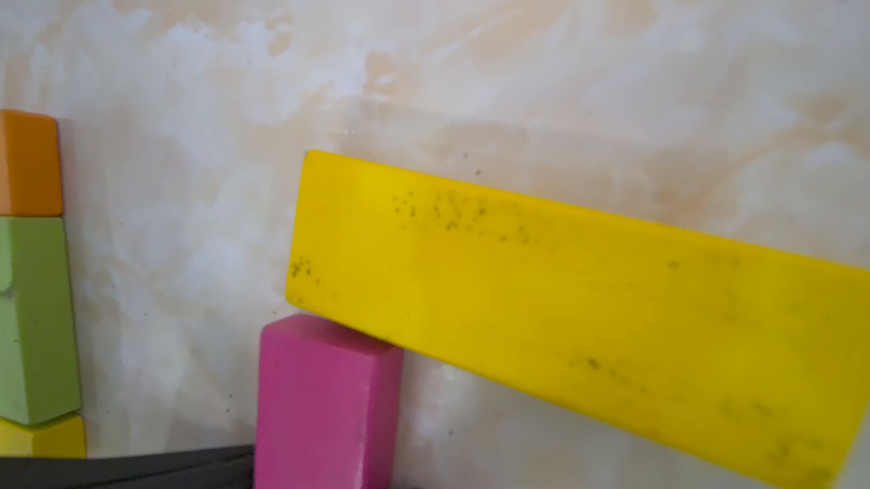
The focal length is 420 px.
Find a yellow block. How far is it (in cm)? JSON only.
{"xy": [708, 341], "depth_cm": 6.1}
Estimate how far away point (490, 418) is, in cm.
9.0
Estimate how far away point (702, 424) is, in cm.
6.2
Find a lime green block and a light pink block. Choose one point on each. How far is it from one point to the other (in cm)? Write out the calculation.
Lime green block: pixel (16, 255), depth ≈ 12.5 cm
Light pink block: pixel (330, 372), depth ≈ 8.2 cm
Gap in the image plane ≈ 10.4 cm
Depth gap = 12.5 - 8.2 = 4.3 cm
Distance = √(gap in the image plane² + depth gap²) = √(10.4² + 4.3²) = 11.3 cm
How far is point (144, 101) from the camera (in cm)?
11.9
